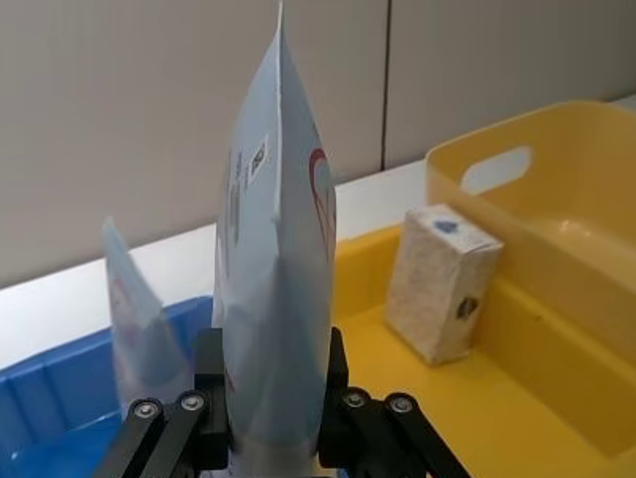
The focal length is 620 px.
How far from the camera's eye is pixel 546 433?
0.428 metres

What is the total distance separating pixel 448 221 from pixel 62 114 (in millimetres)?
317

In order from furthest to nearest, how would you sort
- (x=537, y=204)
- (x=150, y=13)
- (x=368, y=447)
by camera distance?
(x=537, y=204) > (x=150, y=13) > (x=368, y=447)

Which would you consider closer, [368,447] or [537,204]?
[368,447]

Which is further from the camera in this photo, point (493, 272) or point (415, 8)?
point (415, 8)

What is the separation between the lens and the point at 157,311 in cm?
29.0

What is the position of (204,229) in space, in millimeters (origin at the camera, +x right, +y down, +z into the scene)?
(-116, -9, 624)

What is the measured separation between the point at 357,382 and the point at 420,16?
0.394 m

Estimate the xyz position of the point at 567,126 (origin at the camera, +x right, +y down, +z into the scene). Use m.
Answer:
(0.219, -0.098, 0.583)

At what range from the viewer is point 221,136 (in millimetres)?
597

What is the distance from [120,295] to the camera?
0.303 meters

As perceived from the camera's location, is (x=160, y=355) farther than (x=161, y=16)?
No

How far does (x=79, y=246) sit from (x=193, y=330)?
21.1cm

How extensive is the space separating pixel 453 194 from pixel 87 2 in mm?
311

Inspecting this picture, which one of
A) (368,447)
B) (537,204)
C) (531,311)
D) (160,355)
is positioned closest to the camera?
(368,447)

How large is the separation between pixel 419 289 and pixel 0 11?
1.194 ft

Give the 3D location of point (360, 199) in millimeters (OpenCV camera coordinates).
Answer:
(44, -42, 689)

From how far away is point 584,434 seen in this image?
0.422m

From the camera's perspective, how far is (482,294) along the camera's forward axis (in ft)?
1.468

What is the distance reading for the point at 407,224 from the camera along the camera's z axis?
1.511ft

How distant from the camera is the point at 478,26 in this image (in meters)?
0.710

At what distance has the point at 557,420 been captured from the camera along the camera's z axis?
0.436 meters

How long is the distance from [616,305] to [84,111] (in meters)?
0.415
